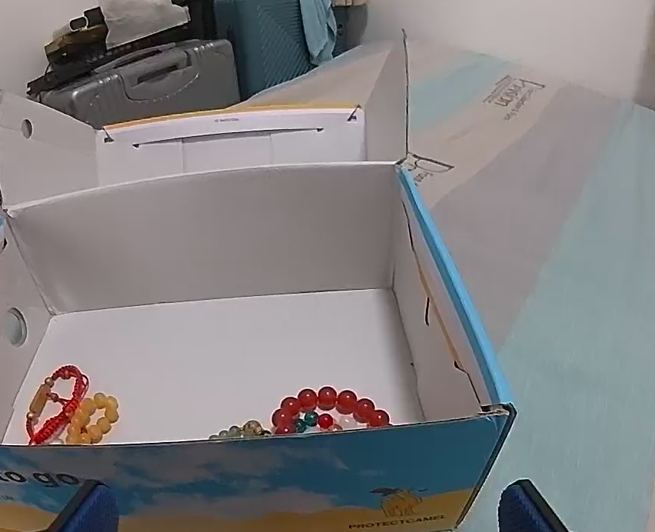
how far the bed at x=608, y=317 from the spot at x=374, y=6
The distance separating the bed at x=608, y=317 and the spot at x=374, y=6 is roughly 125.8 cm.
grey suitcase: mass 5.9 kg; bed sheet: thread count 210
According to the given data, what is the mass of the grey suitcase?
5.9 kg
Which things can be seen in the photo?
Open box, beaded bracelets, bed sheet, suitcases, wall, gripper tips
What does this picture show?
An open cardboard box holding a few beaded bracelets sits on a bed, with suitcases in the background.
So is the spot at x=177, y=478 further from the camera than 10 cm, would you say? Answer yes or no.
yes
